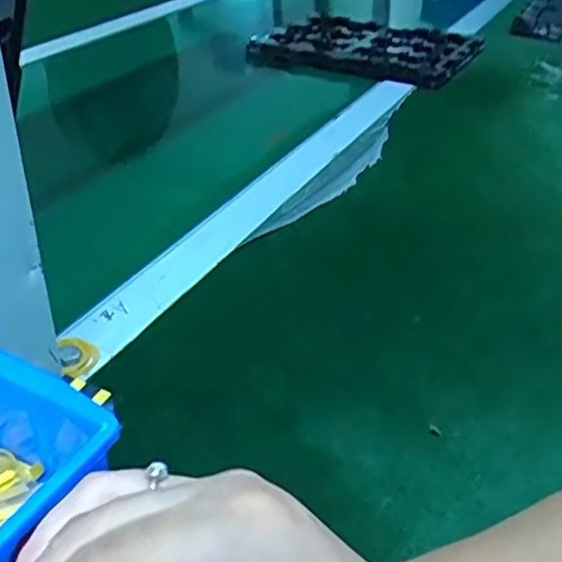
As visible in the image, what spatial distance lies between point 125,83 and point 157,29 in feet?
0.455

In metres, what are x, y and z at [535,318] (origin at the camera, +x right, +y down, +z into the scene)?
(0.176, 0.026, 0.472)

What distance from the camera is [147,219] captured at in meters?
1.761

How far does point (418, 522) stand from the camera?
1.074 ft

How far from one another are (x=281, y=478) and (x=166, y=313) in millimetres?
149

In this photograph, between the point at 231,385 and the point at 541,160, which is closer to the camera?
the point at 231,385

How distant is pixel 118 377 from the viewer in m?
0.405

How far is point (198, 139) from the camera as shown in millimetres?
1603

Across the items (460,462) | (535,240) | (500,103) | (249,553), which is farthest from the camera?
(500,103)

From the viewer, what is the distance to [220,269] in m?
0.501

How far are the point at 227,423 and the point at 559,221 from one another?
433 mm

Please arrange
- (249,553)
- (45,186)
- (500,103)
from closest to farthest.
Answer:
1. (249,553)
2. (500,103)
3. (45,186)

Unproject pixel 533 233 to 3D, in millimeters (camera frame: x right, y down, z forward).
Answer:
(252, -47, 684)

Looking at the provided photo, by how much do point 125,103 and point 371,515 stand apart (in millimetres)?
1406

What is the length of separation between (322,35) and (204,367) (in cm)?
73.8

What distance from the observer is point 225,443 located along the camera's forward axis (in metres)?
0.368

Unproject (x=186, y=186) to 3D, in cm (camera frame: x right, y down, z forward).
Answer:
(-23.0, -23.0, 167.7)

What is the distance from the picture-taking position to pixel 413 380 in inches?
16.38

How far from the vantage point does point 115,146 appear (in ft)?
5.334

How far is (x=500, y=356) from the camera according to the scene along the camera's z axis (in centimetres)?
44.0

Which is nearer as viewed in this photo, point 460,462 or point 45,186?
point 460,462

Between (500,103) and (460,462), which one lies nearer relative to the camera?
(460,462)

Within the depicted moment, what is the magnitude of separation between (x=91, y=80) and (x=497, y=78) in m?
0.955
